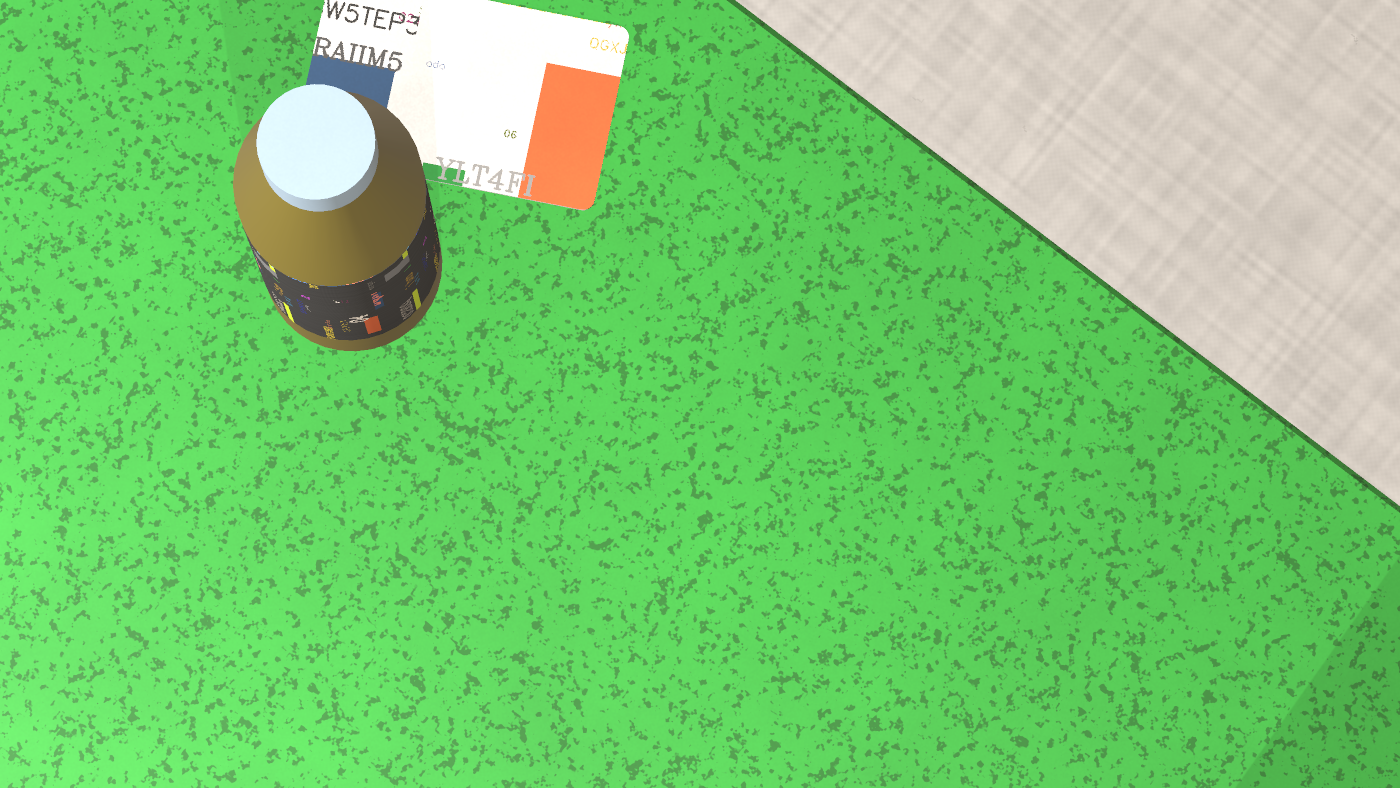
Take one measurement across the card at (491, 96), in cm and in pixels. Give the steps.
Physical span: about 8.6 cm
Opposite edges: (311, 61), (611, 120)
Span in pixels = sqrt((611 - 311)^2 + (120 - 61)^2) = 306 px
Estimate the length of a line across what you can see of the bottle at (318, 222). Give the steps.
Physical span: about 4.8 cm
Opposite edges: (249, 242), (428, 191)
Span in pixels = sqrt((428 - 249)^2 + (242 - 191)^2) = 186 px
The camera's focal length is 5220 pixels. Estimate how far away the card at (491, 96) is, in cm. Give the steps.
Distance from the camera = focal length * physical span / span in pixels = 5220 * 8.6 / 306 = 146.7 cm
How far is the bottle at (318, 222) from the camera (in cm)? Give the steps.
Distance from the camera = focal length * physical span / span in pixels = 5220 * 4.8 / 186 = 134.7 cm
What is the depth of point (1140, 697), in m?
1.427
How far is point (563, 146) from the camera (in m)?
1.457
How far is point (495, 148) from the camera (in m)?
1.457
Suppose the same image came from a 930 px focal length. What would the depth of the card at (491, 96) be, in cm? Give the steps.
Distance from the camera = focal length * physical span / span in pixels = 930 * 8.6 / 306 = 26.1 cm
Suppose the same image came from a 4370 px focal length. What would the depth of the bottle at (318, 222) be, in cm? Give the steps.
Distance from the camera = focal length * physical span / span in pixels = 4370 * 4.8 / 186 = 112.8 cm
